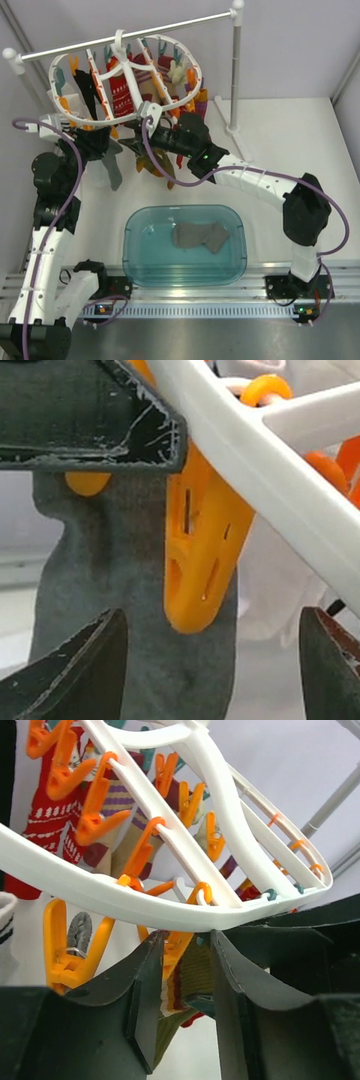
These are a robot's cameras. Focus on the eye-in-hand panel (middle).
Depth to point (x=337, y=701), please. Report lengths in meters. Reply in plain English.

The distance between the lens and point (x=337, y=701) is 0.099 meters.

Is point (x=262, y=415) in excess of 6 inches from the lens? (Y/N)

N

